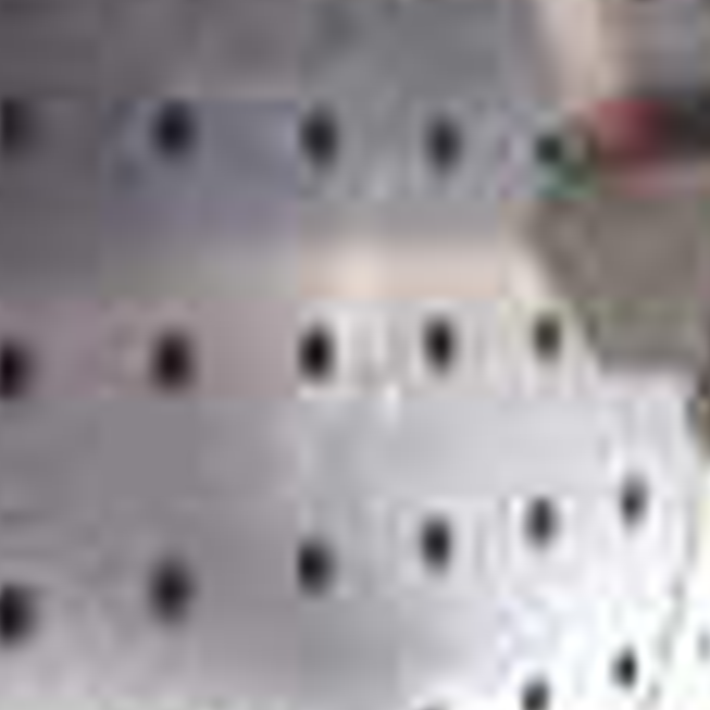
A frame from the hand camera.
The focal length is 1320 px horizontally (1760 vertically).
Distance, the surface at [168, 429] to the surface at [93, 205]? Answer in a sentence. The segment joining the surface at [168, 429] and the surface at [93, 205] has a length of 0.026 meters.
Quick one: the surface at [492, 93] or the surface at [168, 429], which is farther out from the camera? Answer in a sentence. As for the surface at [168, 429] and the surface at [492, 93], the farther away is the surface at [492, 93].
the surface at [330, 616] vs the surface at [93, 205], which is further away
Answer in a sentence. In terms of distance to the camera, between the surface at [330, 616] and the surface at [93, 205] the larger belongs to the surface at [330, 616].
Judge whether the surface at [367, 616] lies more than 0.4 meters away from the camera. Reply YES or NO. NO
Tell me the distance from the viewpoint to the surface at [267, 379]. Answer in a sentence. Along the camera's viewing axis, the surface at [267, 379] is 0.191 meters out.
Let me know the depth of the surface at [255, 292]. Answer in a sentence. The camera's distance to the surface at [255, 292] comes out to 0.189 meters.
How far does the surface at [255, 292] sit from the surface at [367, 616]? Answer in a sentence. The surface at [255, 292] lies at a distance from the surface at [367, 616] of about 0.045 meters.
